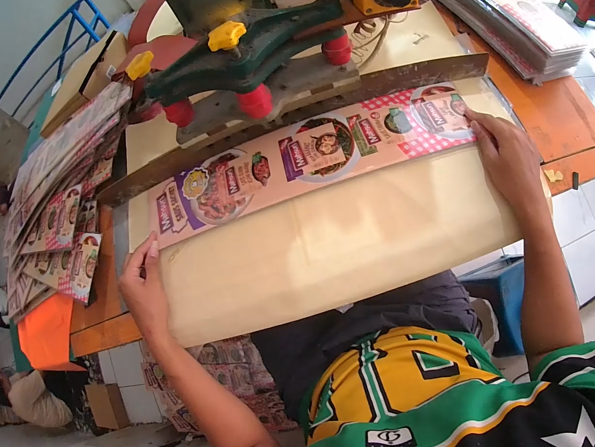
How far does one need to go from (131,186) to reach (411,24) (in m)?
0.587

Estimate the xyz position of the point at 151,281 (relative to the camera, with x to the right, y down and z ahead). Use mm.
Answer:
(-222, 81, 404)

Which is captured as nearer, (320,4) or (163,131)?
(320,4)

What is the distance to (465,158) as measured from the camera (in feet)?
1.211

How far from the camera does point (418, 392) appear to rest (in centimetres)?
28.7

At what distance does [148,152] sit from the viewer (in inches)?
21.26

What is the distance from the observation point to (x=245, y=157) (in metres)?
0.456

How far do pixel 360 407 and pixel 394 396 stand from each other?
0.143ft

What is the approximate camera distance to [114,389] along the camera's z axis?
1.357 metres

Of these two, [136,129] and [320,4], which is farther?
[136,129]

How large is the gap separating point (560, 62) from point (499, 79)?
12.7 cm

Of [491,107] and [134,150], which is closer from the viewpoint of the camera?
[491,107]

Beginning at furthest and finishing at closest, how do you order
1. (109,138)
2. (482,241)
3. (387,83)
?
(109,138) > (387,83) > (482,241)

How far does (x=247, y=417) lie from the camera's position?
0.374 meters

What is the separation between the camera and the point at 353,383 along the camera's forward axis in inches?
13.58

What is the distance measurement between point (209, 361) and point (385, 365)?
849mm

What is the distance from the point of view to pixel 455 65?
0.386 meters

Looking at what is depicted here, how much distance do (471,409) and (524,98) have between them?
493mm

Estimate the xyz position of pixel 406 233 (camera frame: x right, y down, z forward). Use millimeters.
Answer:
(137, 12, 362)

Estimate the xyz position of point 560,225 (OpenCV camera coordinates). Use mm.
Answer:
(1196, -8, 984)

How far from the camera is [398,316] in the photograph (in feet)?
1.488

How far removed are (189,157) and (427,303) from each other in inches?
17.97

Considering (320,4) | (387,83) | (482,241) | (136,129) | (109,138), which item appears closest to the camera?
(320,4)
